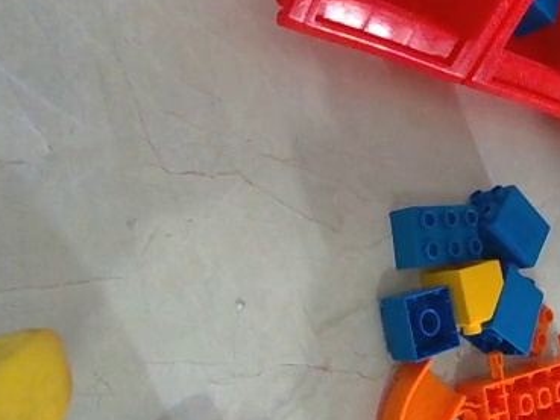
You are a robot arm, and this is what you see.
In image coordinates, must the blue block at pixel (421, 331) move up or down to reach the orange lego at pixel (421, 407)?
Down

Toward the blue block at pixel (421, 331): must the blue brick at pixel (515, 231) shift left or right in the frame?
Left

To reach the blue brick at pixel (515, 231), which way would the orange lego at pixel (421, 407) need to slide across the image, right or left?
Right

Do you think the blue block at pixel (421, 331) is too wide for the gripper fingers if they open to 6.1 cm?
No

which way does the orange lego at pixel (421, 407) move in the image to get to the blue brick at pixel (515, 231), up or down?
Up

